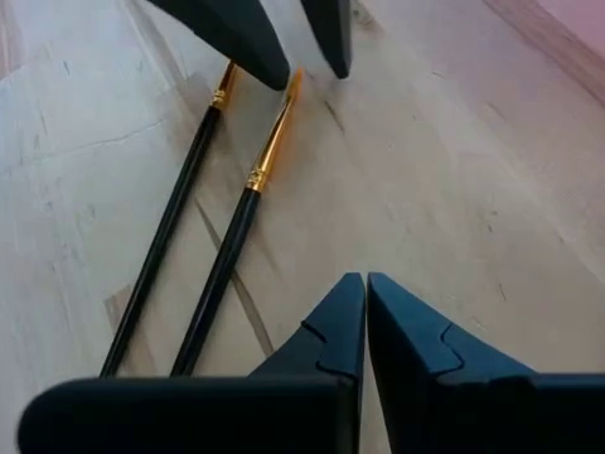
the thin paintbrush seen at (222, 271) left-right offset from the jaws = left by 0.045 m
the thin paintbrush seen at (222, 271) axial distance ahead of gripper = 0.019 m
